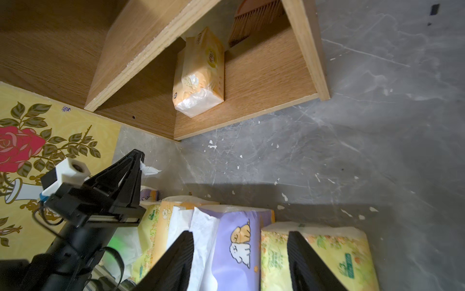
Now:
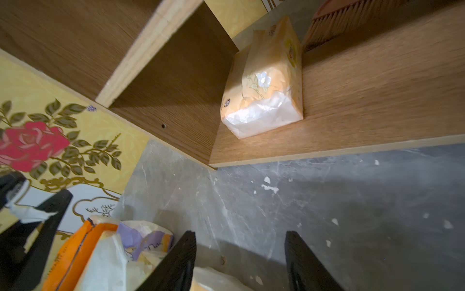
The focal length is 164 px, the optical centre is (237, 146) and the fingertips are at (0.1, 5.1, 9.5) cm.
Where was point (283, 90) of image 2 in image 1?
[205, 86]
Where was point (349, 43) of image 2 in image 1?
[248, 46]
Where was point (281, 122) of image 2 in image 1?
[212, 104]
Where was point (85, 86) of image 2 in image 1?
[74, 100]
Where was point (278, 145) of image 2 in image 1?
[212, 119]
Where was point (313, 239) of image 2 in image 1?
[232, 167]
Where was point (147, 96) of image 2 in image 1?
[117, 98]
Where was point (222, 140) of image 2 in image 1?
[180, 120]
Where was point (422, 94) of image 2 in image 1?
[271, 84]
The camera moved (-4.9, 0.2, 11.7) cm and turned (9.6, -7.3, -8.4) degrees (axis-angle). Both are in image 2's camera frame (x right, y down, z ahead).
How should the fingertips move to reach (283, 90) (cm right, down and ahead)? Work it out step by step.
Same point in image 1: (205, 86)
Lens distortion: small
With the camera's turn undone = (205, 86) rotated by (-9.6, 7.3, 8.4) degrees = (234, 114)
Shift in x = 234 - 283 = -49 px
Pixels from centre = 234 - 237 = -3 px
Depth = (focal length · move right - pixels from centre · move ahead) / shift = (164 · (-4.9) - (-3) · 11.7) / (-49) = (-803.6 - (-35.1)) / (-49) = -768.5 / (-49) = 15.7 cm
Right of the camera ≈ 4.4 cm
Down from the camera ≈ -5.0 cm
Offset = (right, down, depth) - fingertips = (4.4, -5.0, 15.7) - (0.1, 5.1, 9.5) = (4.3, -10.1, 6.2) cm
Between the fingers? no
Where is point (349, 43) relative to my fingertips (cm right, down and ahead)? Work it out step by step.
Same point in image 1: (248, 46)
Lens distortion: small
With the camera's turn undone = (248, 46) rotated by (-9.6, 7.3, 8.4) degrees = (279, 83)
Shift in x = 279 - 349 = -70 px
Pixels from centre = 279 - 237 = 42 px
Depth = (focal length · move right - pixels from centre · move ahead) / shift = (164 · (-4.9) - 42 · 11.7) / (-70) = (-803.6 - 491.4) / (-70) = -1295 / (-70) = 18.5 cm
Right of the camera ≈ 12.6 cm
Down from the camera ≈ -10.9 cm
Offset = (right, down, depth) - fingertips = (12.6, -10.9, 18.5) - (0.1, 5.1, 9.5) = (12.5, -16.0, 9.0) cm
Between the fingers? no
